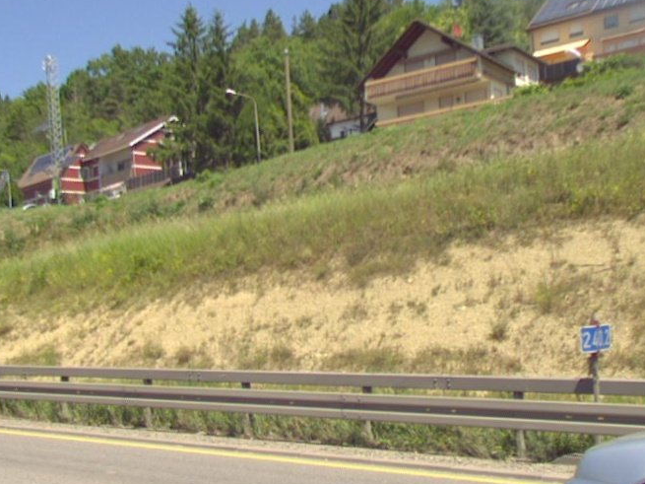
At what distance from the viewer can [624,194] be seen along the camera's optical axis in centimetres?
1809

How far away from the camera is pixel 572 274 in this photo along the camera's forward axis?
1672cm

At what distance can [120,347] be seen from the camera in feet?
70.6

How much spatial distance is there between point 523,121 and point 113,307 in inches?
838

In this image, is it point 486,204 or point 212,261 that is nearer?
point 486,204

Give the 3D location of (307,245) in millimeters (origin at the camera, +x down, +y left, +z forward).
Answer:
(93, 351, 21917)

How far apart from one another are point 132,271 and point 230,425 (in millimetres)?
12196

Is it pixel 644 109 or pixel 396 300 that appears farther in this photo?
pixel 644 109

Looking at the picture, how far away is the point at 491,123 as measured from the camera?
134ft

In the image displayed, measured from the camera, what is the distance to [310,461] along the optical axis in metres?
11.0

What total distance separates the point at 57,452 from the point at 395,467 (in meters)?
4.39

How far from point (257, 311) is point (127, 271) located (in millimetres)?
5866

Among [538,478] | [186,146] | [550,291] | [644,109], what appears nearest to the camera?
[538,478]

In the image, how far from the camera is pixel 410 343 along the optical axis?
16930mm

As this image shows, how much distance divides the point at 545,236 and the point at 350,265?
4110mm

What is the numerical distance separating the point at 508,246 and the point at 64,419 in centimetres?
854

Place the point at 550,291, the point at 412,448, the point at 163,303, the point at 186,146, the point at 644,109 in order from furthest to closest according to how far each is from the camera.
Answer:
the point at 186,146
the point at 644,109
the point at 163,303
the point at 550,291
the point at 412,448

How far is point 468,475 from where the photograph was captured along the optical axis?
9.70m

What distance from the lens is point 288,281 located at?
21044 mm

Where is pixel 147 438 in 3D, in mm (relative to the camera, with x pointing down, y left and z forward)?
(2630, 2436, 13343)

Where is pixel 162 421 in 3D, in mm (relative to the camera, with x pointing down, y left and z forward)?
(2526, 2318, 13990)

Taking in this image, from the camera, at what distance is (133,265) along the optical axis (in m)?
24.9

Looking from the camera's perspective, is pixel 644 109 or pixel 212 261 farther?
pixel 644 109
